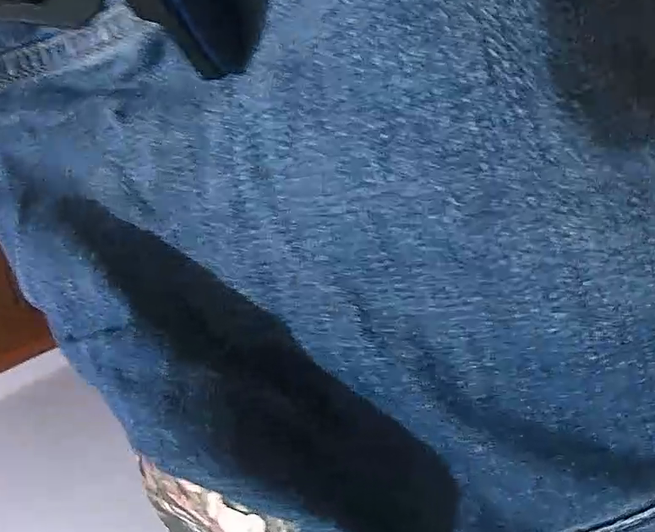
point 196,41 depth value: 10.3 centimeters
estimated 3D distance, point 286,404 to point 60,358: 239.0 centimeters
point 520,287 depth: 10.6 centimeters
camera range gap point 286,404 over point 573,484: 3.8 centimeters
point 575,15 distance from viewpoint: 8.0 centimeters
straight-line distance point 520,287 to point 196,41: 8.8 centimeters
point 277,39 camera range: 11.2 centimeters
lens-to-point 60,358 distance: 215.7 centimeters
